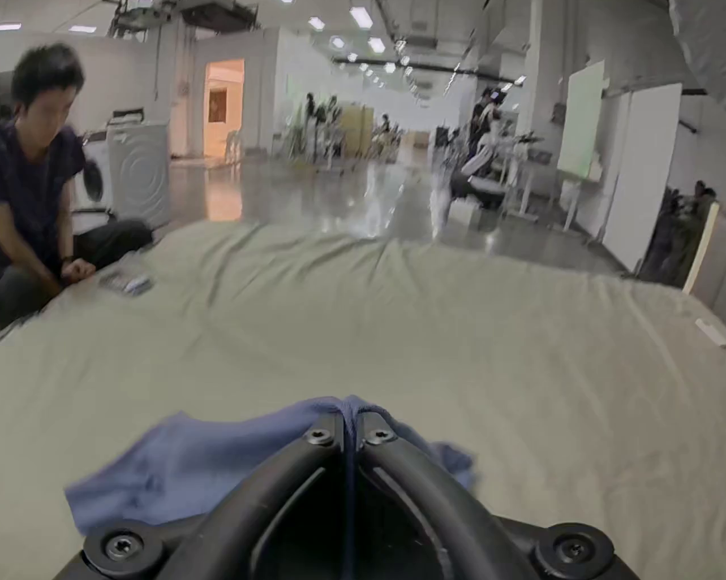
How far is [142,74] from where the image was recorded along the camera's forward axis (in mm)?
4883

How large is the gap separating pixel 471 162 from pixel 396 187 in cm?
122.4

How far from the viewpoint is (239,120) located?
20.139 feet

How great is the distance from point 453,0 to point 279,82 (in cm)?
437.4

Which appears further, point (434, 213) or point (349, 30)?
point (349, 30)

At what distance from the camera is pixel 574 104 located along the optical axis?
10.766 ft

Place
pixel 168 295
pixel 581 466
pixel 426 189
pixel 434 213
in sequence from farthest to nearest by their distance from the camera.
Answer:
pixel 426 189 → pixel 434 213 → pixel 168 295 → pixel 581 466

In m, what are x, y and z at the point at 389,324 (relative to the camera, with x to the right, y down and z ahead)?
(0.050, 0.064, 0.602)

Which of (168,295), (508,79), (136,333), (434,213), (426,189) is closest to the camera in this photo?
(136,333)

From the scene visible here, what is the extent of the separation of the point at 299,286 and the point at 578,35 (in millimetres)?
6764

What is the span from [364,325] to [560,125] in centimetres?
595.3

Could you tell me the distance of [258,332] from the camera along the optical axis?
0.537m

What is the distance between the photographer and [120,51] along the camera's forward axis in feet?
13.569

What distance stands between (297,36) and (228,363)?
800.0 cm

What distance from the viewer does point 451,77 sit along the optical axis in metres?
5.652

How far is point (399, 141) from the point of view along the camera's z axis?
20.872ft

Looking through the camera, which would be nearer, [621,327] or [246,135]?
[621,327]

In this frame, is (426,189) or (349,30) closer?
(426,189)

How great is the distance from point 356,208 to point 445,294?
9.227 ft

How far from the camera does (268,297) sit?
2.106 feet

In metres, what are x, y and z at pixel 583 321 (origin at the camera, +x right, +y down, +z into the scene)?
(0.534, 0.082, 0.664)

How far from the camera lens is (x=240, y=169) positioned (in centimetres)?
507.3

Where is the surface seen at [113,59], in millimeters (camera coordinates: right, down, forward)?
(-5068, -4670, 4063)
